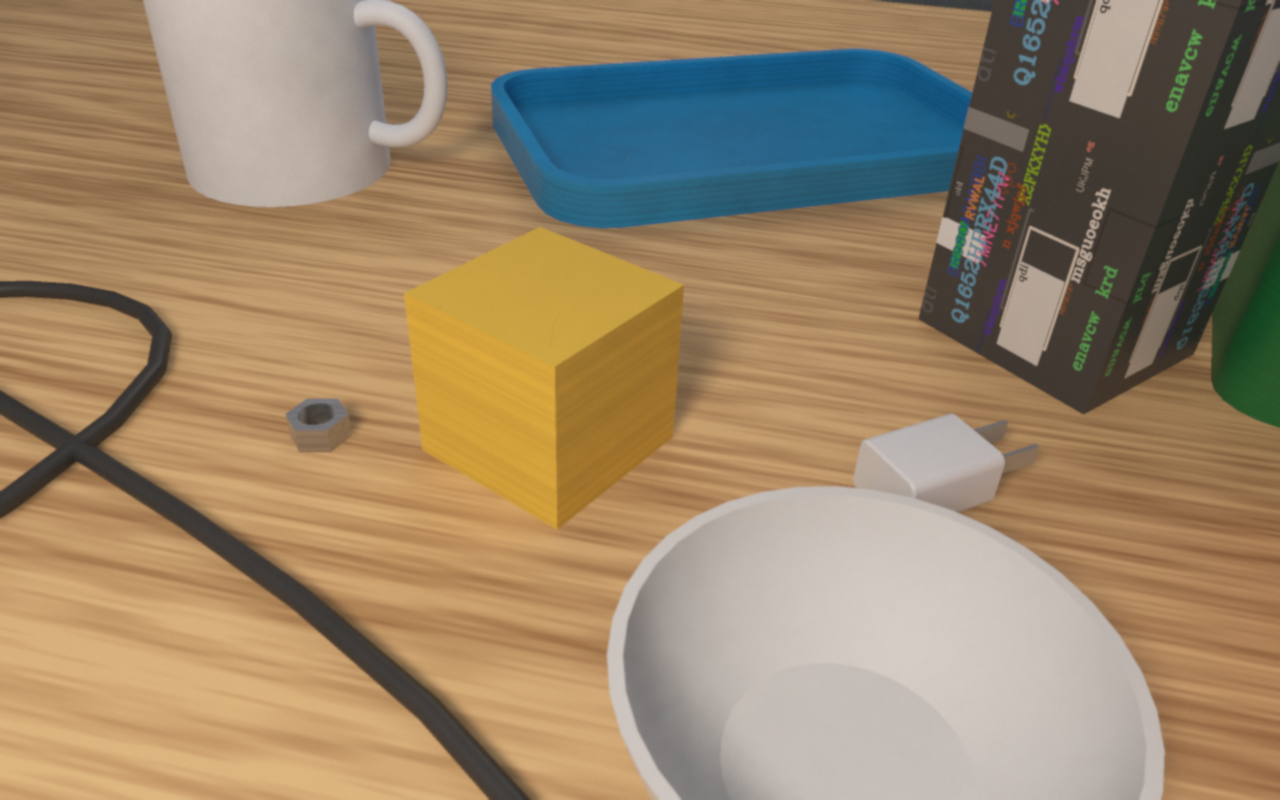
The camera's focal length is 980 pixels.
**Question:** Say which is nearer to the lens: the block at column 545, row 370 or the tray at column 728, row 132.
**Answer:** the block

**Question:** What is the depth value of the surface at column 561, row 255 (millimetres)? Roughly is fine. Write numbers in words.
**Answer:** two hundred eighty-two millimetres

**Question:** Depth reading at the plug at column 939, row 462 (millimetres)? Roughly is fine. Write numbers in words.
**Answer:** two hundred sixty-nine millimetres

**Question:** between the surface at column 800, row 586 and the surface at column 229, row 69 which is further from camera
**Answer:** the surface at column 229, row 69

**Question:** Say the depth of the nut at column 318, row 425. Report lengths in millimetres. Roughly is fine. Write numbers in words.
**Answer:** two hundred eighty-seven millimetres

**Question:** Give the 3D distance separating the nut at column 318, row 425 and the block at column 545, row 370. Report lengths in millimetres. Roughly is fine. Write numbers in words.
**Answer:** eighty-eight millimetres

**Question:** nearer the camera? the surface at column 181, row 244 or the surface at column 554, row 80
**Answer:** the surface at column 181, row 244

